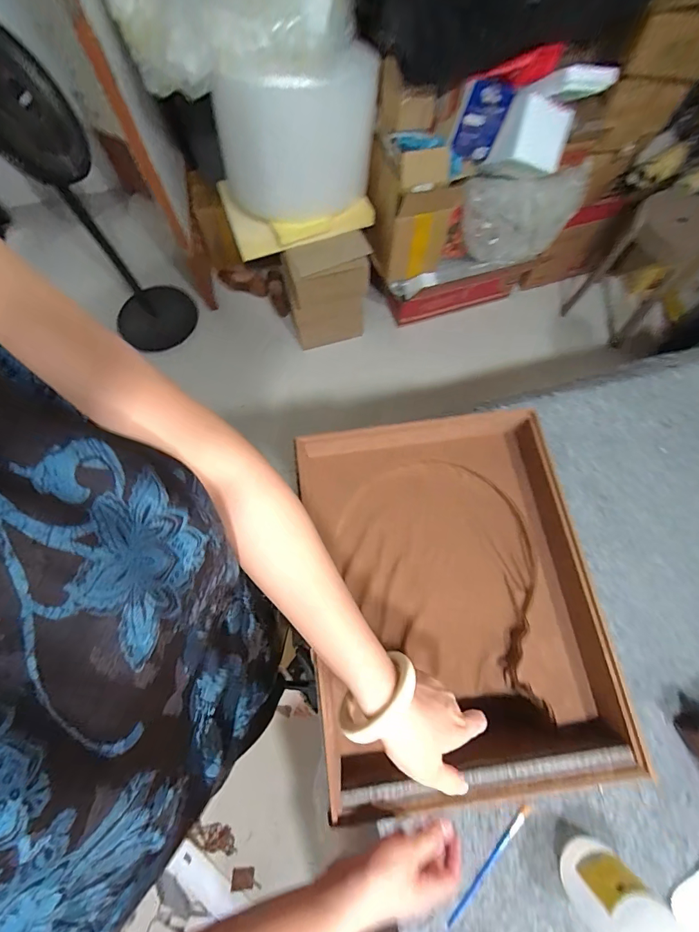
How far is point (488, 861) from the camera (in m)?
0.50
